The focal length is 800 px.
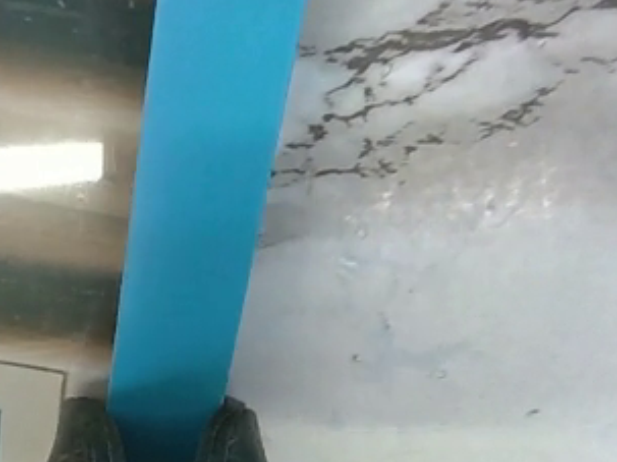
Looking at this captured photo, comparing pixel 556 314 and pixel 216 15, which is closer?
pixel 216 15

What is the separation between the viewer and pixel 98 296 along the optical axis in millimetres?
139

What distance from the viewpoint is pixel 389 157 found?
0.139 meters

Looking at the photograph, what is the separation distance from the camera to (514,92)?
0.136m

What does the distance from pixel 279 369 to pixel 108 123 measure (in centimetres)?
5.7

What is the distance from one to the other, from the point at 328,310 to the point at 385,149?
31 mm

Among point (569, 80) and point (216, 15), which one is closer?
point (216, 15)

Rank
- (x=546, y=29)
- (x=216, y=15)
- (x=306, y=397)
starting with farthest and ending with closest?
(x=306, y=397) > (x=546, y=29) > (x=216, y=15)

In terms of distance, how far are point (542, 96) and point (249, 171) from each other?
52 mm

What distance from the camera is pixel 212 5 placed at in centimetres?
10.5

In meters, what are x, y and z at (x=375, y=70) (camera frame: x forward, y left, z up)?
(0.133, -0.010, 0.025)

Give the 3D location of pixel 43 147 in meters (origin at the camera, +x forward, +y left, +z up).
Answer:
(0.128, 0.043, 0.014)

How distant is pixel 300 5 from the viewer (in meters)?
0.106

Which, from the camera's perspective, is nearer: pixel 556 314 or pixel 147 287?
pixel 147 287

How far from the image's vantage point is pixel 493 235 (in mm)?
145

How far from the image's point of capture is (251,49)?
108 mm

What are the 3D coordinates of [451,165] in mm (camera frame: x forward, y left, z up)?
(140, -23, 10)

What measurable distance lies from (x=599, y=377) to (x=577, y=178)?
4.1 cm

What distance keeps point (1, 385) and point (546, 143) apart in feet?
0.349

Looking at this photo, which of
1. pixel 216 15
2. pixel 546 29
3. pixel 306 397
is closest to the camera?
pixel 216 15

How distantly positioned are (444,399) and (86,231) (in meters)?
0.076

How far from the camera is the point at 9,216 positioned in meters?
0.132

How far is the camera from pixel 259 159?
0.113 meters
